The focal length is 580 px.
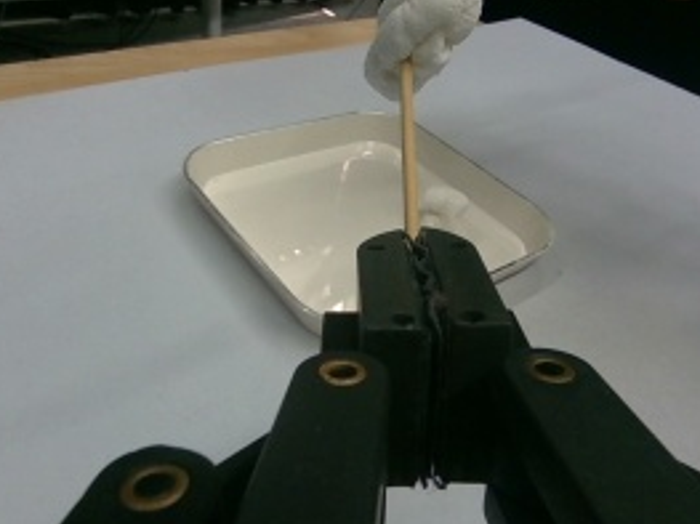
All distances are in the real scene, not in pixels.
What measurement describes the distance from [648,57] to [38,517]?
3.228 ft

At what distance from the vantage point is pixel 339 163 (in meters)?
0.343

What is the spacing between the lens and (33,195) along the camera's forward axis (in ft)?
0.935

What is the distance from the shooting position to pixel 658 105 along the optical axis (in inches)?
19.23

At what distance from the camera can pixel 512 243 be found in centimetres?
30.3

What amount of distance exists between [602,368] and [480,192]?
4.69 inches

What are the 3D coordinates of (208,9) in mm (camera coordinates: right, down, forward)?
(-424, -762, 1740)

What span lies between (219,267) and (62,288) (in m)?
0.065

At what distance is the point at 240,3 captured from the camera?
222.2 centimetres

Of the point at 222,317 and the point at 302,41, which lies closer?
the point at 222,317

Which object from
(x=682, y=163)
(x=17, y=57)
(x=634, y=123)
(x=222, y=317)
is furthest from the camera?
(x=17, y=57)

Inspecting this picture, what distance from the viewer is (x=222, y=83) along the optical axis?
0.408m

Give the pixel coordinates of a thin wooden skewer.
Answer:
[405, 142]

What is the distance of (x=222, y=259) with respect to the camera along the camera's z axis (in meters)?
0.269

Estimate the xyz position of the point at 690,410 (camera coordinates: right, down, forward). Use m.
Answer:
(0.141, 0.062, 0.236)

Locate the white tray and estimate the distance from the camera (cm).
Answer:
(326, 195), 31.6 cm

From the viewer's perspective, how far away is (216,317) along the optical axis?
0.790 feet

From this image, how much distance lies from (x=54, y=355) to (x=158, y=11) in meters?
2.088

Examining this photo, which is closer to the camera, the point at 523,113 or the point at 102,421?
the point at 102,421
